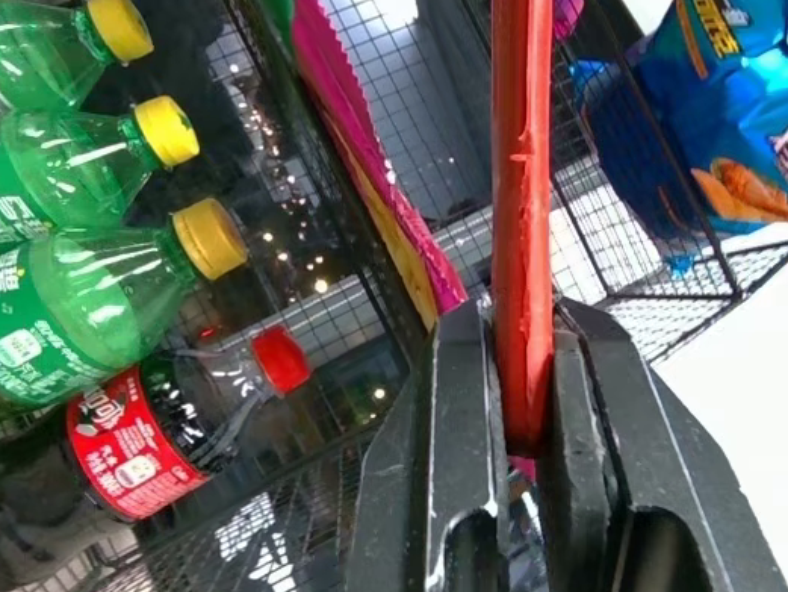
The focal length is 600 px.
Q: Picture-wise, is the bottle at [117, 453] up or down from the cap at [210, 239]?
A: down
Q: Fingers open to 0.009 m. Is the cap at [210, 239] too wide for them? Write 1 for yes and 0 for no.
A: 1
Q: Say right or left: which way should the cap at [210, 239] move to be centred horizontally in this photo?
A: right
